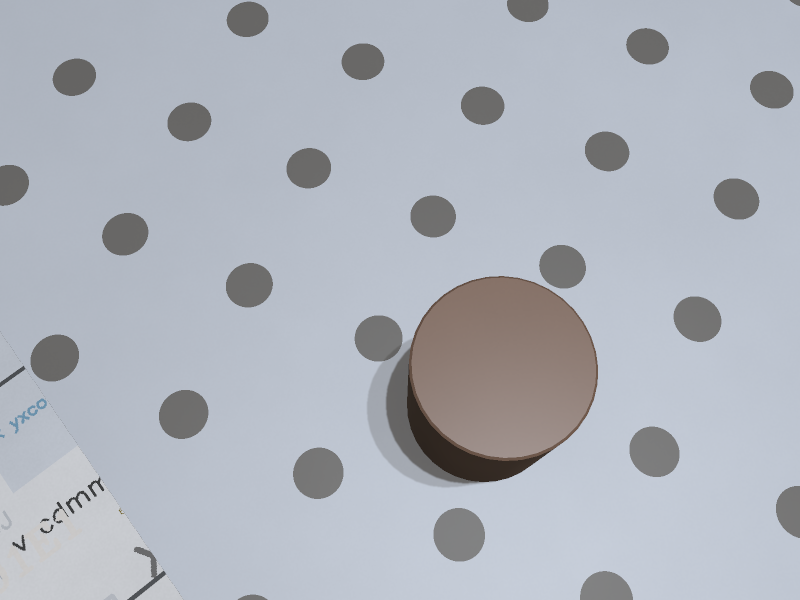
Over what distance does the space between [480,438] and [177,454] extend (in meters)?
0.106

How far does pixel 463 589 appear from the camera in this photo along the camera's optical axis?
241mm

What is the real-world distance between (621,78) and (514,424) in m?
0.156

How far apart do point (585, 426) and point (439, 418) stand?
0.076 meters

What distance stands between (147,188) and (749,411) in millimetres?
214

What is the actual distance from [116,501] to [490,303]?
0.132m

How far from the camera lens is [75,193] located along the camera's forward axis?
0.281 m

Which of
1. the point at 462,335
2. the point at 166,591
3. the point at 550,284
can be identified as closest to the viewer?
the point at 462,335

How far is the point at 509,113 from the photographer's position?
29.0 cm

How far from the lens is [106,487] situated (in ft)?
0.820

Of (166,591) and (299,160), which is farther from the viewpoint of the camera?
(299,160)

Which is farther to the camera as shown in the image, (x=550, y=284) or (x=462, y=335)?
(x=550, y=284)

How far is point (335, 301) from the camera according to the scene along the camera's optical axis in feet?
0.881

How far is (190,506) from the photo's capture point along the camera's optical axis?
24.8 cm

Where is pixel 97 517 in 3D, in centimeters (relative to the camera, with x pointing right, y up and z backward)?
(-9.2, -6.6, -24.7)

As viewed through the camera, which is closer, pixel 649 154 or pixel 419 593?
pixel 419 593

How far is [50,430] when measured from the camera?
255mm

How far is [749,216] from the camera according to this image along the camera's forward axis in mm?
278

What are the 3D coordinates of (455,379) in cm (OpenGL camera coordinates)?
(1.4, -2.0, -20.2)

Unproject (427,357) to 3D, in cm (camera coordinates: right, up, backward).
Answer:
(0.7, -1.5, -20.4)

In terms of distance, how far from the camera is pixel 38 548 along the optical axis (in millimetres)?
244

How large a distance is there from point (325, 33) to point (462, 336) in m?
0.151

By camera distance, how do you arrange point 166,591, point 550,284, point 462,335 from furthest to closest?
point 550,284 > point 166,591 > point 462,335
